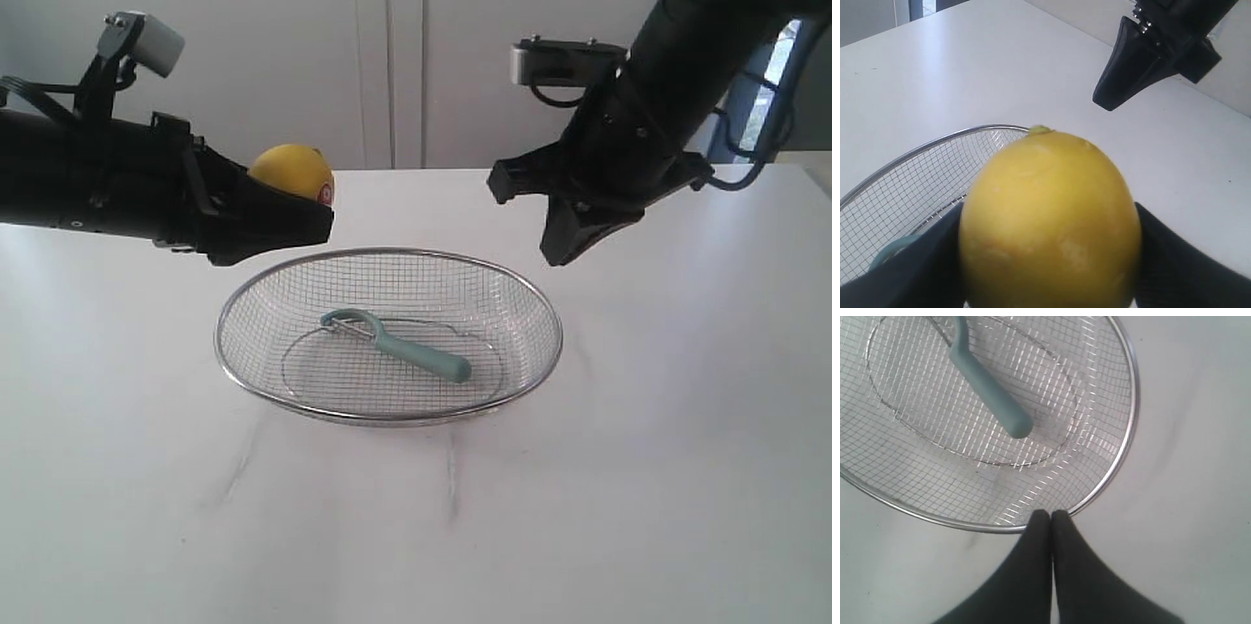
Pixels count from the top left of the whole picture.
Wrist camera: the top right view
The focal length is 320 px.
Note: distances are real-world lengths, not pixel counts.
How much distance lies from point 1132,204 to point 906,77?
50.2 cm

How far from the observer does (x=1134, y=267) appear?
0.088 m

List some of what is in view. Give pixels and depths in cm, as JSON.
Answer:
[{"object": "lemon", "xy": [1049, 217], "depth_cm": 8.0}]

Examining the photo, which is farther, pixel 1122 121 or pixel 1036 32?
pixel 1036 32

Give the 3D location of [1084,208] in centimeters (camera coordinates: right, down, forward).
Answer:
(1.0, 1.8, 8.3)

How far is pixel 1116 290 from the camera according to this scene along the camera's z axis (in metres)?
0.083

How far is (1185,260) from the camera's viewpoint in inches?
3.06

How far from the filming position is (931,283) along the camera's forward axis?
0.242 feet

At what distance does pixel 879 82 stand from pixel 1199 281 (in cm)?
52.7

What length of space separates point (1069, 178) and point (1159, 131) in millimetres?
502

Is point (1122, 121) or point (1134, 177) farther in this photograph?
point (1122, 121)

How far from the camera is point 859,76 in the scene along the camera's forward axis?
0.496 metres

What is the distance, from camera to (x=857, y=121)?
429 millimetres

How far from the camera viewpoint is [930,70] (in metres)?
0.543

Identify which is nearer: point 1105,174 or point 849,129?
point 1105,174

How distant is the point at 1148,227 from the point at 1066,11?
0.768 meters

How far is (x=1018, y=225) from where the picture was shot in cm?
8.0

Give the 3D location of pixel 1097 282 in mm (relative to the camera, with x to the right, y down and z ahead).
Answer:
(13, 36, 79)
